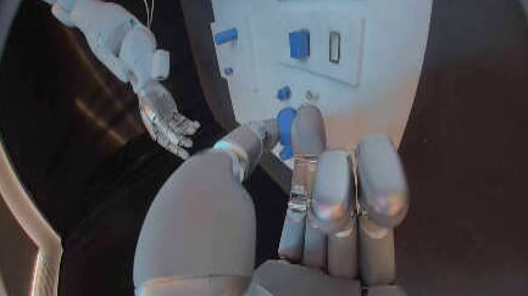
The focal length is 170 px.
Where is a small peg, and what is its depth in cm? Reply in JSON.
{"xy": [284, 93], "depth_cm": 22.1}
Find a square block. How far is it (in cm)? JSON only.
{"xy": [300, 44], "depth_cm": 14.8}
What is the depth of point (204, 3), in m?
0.298
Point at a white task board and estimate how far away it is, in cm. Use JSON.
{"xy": [382, 22], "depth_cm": 9.6}
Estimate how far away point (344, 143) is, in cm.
18.9
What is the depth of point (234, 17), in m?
0.226
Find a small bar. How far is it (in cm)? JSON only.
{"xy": [226, 37], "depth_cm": 22.8}
